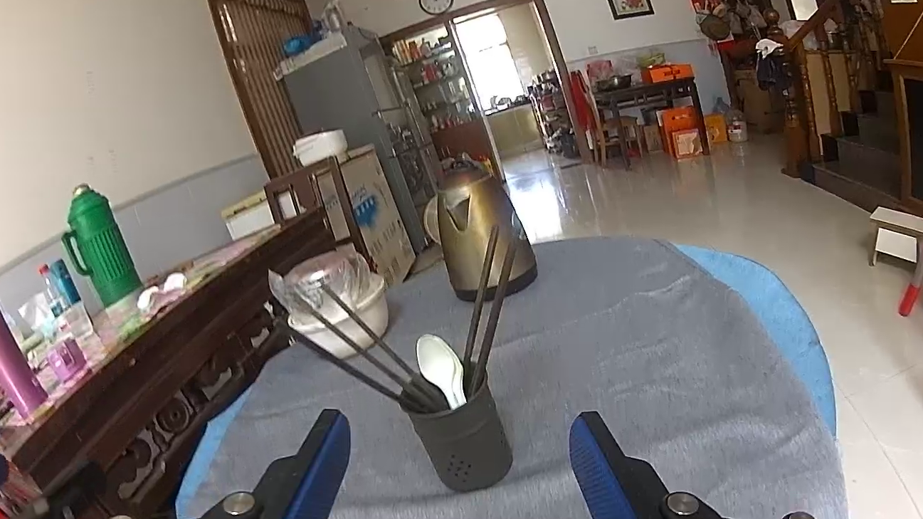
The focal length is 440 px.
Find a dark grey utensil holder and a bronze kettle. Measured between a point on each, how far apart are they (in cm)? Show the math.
Dark grey utensil holder: pixel (466, 443), depth: about 35.5 cm
Bronze kettle: pixel (474, 202), depth: about 68.3 cm
Difference in the image plane: about 27.7 cm
Depth difference = 68.3 - 35.5 = 32.8 cm
Straight-line distance = sqrt(difference in the image plane^2 + depth difference^2) = sqrt(27.7^2 + 32.8^2) = 42.9 cm
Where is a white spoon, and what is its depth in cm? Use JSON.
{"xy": [438, 363], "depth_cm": 39.4}
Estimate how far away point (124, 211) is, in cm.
144.3
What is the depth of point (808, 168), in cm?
214.8
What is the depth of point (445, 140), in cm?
457.7
